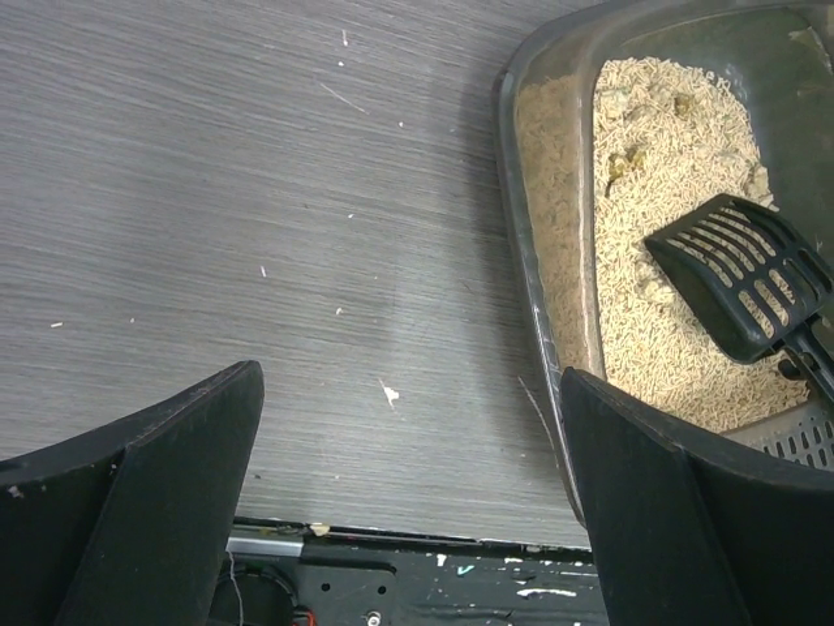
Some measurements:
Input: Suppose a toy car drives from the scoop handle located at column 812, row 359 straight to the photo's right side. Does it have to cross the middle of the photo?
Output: No
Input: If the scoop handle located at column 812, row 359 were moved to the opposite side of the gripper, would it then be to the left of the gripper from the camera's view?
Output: Yes
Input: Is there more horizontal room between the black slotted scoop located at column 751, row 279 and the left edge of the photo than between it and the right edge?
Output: Yes
